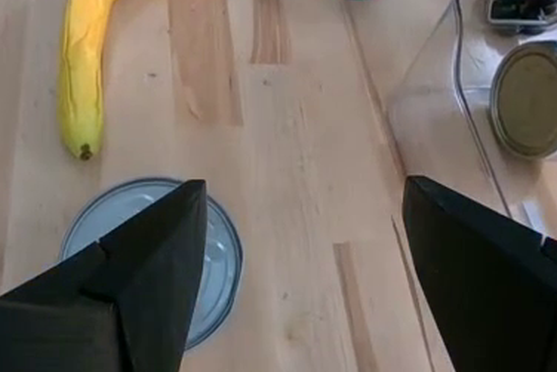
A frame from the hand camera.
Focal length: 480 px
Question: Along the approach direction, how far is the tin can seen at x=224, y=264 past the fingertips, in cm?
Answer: 10.1 centimetres in the pointing direction.

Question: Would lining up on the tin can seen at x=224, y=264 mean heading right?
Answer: No

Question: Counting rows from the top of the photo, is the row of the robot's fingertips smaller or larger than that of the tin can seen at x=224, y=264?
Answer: The row number is smaller for the robot's fingertips.

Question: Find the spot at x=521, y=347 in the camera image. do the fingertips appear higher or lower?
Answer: The fingertips are higher in the camera image.

